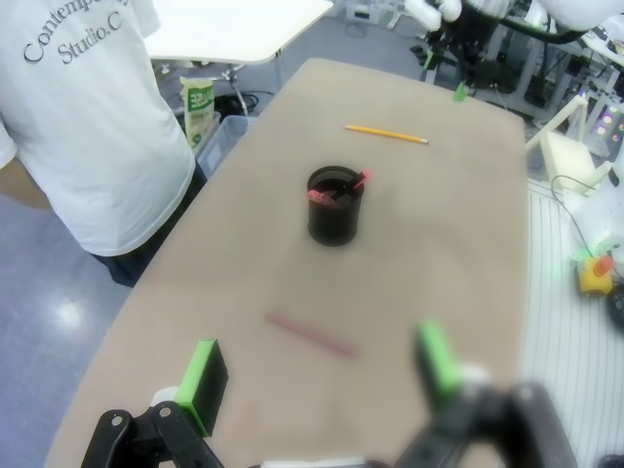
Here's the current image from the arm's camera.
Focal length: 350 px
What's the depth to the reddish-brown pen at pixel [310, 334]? Maybe 18.9 inches.
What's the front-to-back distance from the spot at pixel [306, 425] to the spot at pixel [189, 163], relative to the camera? Depth difference is 14.1 inches.
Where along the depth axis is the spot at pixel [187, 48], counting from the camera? I'd say 38.0 inches.
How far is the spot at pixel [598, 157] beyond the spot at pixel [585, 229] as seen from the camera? Depth difference is 53.8 inches.
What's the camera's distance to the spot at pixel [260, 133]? That's 28.0 inches.
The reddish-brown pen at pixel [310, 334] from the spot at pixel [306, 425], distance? approx 5.0 inches
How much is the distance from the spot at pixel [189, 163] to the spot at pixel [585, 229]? That's roughly 38.5 inches.
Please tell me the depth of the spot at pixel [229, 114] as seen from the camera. Around 82.1 inches.
